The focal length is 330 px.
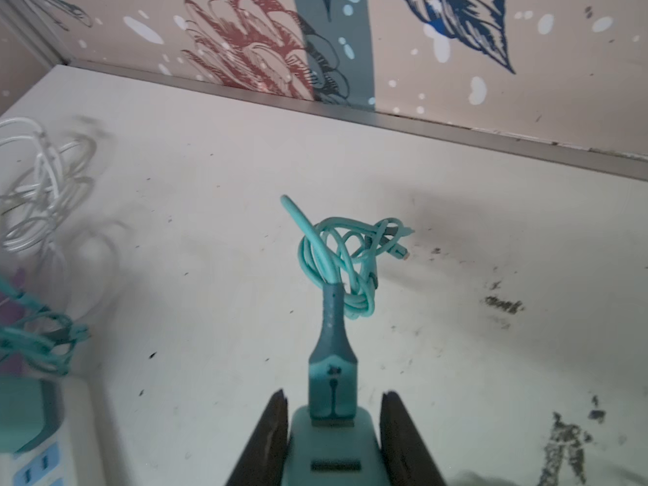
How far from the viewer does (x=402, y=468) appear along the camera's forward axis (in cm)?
6.6

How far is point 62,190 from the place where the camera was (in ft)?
1.326

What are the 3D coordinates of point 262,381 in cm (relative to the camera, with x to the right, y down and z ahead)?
(-4.8, 10.1, 26.8)

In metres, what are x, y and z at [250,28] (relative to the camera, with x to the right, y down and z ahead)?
(-0.090, -0.247, 0.391)

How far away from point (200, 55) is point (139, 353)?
383 millimetres

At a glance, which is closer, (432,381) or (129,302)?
(432,381)

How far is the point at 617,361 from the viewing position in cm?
22.1

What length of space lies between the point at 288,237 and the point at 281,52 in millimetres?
231

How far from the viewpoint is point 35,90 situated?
0.559 metres

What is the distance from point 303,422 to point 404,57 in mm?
346

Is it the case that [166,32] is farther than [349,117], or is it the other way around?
[166,32]

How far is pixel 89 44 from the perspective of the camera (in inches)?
22.41

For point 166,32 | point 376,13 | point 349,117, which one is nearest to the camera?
point 376,13

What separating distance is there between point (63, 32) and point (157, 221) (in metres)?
0.476

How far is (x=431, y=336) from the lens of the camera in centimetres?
25.4

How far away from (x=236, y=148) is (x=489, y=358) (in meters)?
0.330

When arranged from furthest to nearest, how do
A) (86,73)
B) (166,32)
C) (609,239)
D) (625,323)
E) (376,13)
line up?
(86,73), (166,32), (376,13), (609,239), (625,323)

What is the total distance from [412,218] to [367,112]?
164 millimetres

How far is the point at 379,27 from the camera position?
0.319 metres

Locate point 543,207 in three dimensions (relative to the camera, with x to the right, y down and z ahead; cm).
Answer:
(19.2, -3.0, 27.8)

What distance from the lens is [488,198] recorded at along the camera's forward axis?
0.961 feet

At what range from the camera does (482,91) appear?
1.051ft
